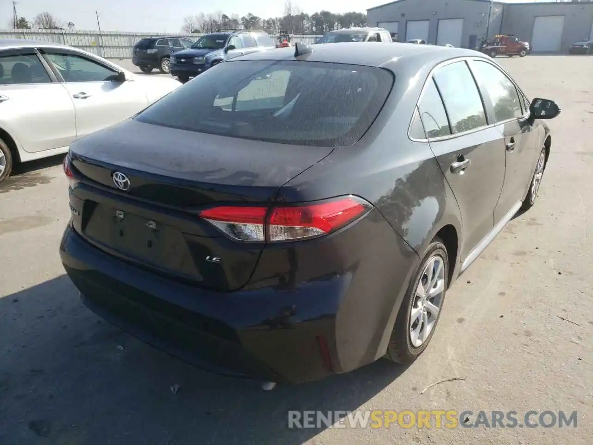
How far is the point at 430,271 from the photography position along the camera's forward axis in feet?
8.66

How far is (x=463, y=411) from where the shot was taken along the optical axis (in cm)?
241

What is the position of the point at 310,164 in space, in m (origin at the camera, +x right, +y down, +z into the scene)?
(0.06, -0.24, 2.02)

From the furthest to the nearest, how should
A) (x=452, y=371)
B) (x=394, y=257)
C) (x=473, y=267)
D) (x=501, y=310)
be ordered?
(x=473, y=267)
(x=501, y=310)
(x=452, y=371)
(x=394, y=257)

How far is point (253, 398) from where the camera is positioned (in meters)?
2.50

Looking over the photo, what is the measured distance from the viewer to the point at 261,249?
6.17 ft

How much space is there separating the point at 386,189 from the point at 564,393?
150 cm

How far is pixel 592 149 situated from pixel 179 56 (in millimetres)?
14035

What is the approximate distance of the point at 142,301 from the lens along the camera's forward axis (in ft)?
7.10

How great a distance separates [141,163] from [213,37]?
702 inches

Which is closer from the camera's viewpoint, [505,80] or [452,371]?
[452,371]

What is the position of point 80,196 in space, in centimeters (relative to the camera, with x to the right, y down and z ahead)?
(-108, -13, 240)

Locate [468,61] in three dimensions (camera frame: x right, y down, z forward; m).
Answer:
(1.18, -1.11, 3.29)

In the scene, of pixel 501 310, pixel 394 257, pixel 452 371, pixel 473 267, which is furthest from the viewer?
pixel 473 267

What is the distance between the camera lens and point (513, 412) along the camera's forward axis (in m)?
2.40

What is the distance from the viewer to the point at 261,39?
19.0 m

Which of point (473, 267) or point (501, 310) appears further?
point (473, 267)

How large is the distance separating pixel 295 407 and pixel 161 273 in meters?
0.98

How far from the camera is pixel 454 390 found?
2.54 meters

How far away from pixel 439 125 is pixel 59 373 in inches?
99.4

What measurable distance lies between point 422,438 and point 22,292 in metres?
2.87

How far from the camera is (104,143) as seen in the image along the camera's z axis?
239 cm

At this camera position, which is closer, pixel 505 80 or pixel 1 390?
pixel 1 390
